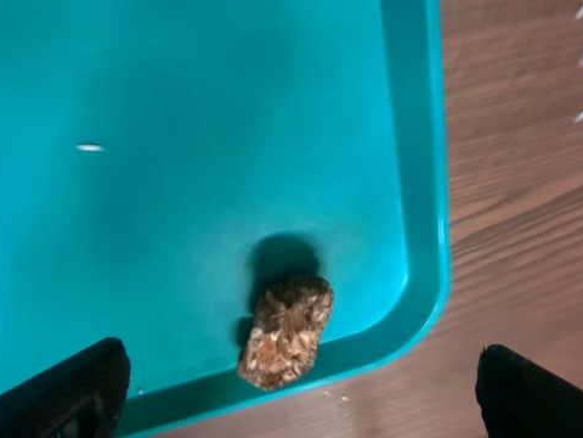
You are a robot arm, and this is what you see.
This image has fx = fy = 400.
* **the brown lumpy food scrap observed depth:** 6.4 inches
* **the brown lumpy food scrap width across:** 1.2 inches
